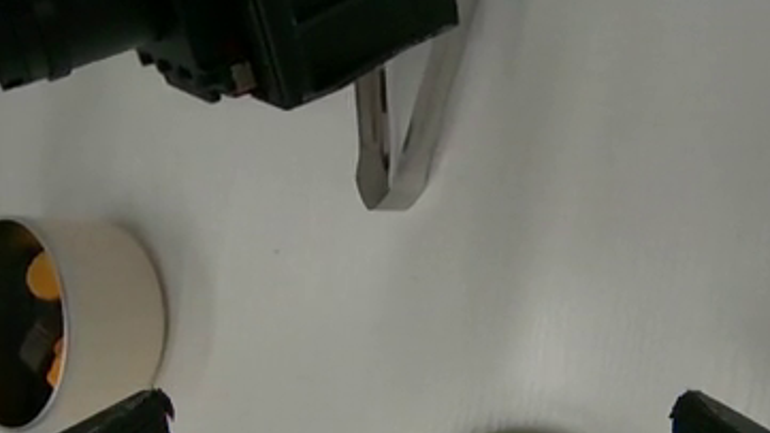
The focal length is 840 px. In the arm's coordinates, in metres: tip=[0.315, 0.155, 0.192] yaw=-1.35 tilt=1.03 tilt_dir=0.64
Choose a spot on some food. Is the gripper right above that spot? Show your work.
Food: at (37, 282)
Where the gripper would land: (703, 356)
Error right in the image ≈ -0.365 m
Error up in the image ≈ 0.030 m
Image right, in the arm's axes = (cos(yaw), sin(yaw)) = (cos(-1.35), sin(-1.35)) = (0.219, -0.976)
Image up, in the arm's axes = (-sin(yaw), cos(yaw)) = (0.976, 0.219)
Move = error right × image right + error up × image up = -0.365 × (0.219, -0.976) + 0.030 × (0.976, 0.219) = (-0.051, 0.363) m
New position = tip + move = (0.315, 0.155) + (-0.051, 0.363) = (0.264, 0.518) m
Length of the move = √((-0.051)² + 0.363²) = 0.367 m
Lined up (within 0.02 m)? 0.367 ≥ 0.02, so no
